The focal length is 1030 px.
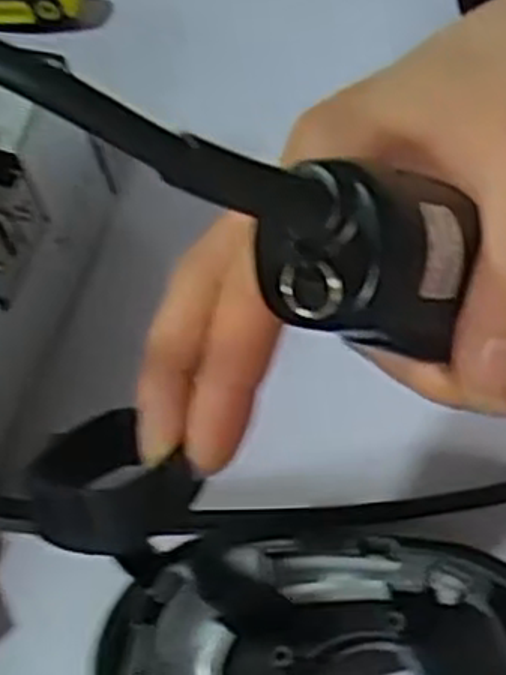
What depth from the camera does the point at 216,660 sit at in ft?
1.034

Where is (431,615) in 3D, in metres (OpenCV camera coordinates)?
(0.053, 0.083, 0.301)

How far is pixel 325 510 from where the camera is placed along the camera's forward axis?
340 mm

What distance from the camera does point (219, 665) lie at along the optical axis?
316 mm

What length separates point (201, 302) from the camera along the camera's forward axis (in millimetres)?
266

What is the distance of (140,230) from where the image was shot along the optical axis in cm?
41.6

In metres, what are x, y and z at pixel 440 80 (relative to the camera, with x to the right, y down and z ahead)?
(0.047, -0.064, 0.254)

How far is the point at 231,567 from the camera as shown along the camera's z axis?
30.5 centimetres

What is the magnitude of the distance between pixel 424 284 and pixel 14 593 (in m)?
0.188

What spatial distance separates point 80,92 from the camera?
0.172 m

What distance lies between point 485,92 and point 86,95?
0.372 ft

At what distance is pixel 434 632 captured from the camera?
300mm

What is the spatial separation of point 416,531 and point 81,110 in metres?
0.206

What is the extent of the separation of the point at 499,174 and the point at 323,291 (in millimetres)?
56

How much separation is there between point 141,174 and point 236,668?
0.636 ft

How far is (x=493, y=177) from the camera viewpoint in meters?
0.239

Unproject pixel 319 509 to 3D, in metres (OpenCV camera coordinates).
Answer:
(0.022, 0.057, 0.341)
